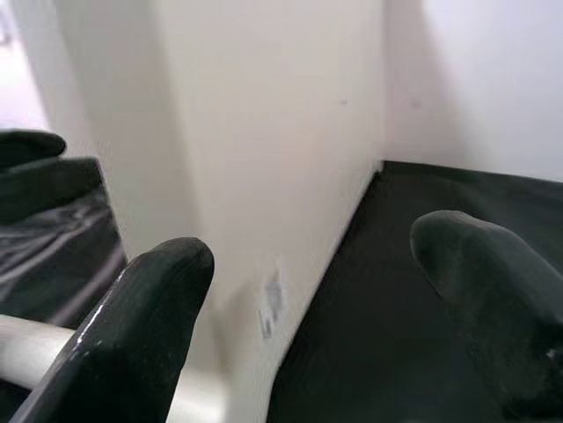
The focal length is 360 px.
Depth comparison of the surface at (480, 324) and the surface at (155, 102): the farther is the surface at (155, 102).
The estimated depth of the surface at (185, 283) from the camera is 80 mm.
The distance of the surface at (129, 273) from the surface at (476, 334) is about 73 mm.
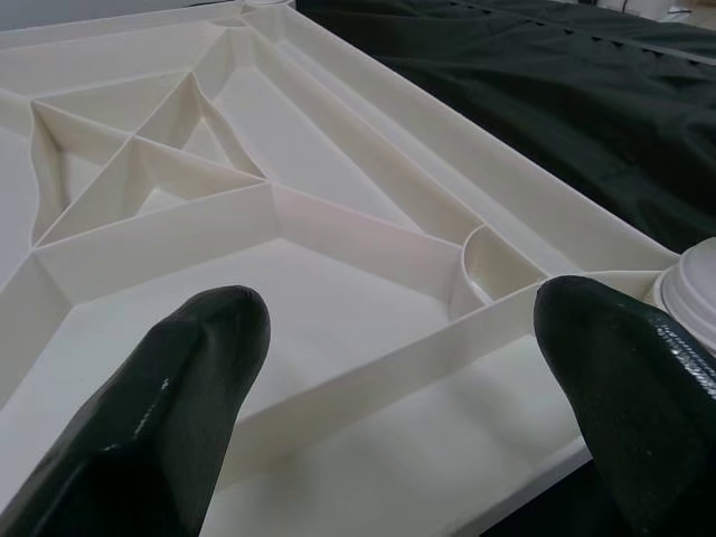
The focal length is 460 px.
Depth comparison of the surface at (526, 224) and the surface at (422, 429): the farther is the surface at (526, 224).
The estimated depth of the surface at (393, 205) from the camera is 218 mm.
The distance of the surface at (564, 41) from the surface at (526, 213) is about 366 mm.
